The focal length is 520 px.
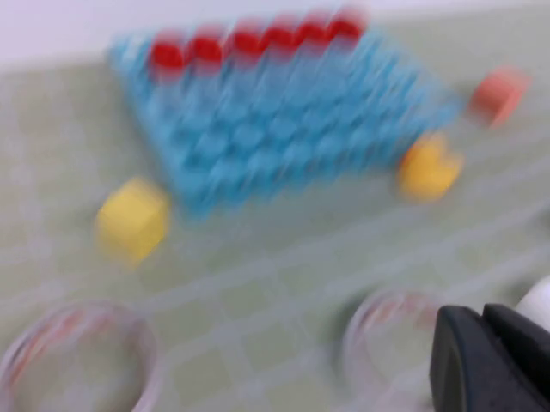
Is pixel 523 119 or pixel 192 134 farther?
pixel 523 119

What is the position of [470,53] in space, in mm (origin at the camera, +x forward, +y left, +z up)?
(705, -258, 213)

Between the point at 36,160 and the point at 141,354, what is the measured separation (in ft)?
0.778

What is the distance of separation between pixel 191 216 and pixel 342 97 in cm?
18.7

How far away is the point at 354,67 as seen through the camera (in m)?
0.526

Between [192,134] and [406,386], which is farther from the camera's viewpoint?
[192,134]

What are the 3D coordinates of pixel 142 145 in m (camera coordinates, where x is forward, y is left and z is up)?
(0.534, 0.137, 0.069)

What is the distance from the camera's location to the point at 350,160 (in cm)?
52.7

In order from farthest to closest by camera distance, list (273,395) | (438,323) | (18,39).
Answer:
(18,39), (273,395), (438,323)

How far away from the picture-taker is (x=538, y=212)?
0.537 metres

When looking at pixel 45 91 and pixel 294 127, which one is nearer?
pixel 294 127

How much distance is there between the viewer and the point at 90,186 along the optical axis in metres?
0.483

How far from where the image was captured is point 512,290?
1.498ft

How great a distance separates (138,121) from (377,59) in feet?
0.857

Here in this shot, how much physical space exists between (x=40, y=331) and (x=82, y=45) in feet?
1.183

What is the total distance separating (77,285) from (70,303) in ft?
0.123

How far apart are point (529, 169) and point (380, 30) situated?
0.268 meters

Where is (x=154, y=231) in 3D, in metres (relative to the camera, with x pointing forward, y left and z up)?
(0.425, 0.099, -0.015)

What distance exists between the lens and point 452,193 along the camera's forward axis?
0.542m

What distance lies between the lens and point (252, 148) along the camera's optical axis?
46.7cm

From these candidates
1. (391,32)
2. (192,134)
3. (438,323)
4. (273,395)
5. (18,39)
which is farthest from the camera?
(391,32)

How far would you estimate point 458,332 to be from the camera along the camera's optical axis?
0.100 m

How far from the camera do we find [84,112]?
561 millimetres
